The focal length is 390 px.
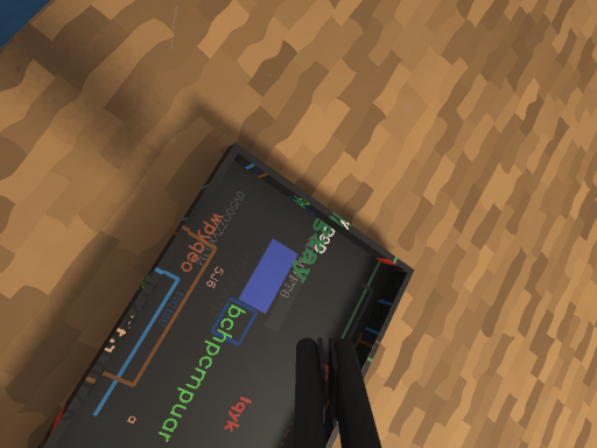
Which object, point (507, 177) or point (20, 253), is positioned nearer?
point (20, 253)

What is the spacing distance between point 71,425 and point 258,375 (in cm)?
8.3

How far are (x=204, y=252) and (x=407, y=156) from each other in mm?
137

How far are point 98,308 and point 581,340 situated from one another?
0.350 metres

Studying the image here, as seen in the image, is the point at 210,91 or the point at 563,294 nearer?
the point at 210,91

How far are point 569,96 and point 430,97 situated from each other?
0.144 meters

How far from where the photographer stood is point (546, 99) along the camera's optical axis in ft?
0.965

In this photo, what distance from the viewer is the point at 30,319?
160mm

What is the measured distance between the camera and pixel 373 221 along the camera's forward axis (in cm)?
22.9

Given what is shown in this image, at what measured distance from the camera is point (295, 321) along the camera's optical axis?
205 mm

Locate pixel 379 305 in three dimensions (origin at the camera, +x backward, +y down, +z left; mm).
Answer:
(-224, 47, -47)

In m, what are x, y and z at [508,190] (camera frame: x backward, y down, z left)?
(-0.277, -0.024, -0.151)

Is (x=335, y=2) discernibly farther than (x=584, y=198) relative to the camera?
No

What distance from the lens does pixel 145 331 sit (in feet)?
0.573

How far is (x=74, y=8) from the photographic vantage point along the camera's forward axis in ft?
0.546

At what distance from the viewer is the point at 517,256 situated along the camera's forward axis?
280 mm

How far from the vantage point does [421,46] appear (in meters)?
0.245
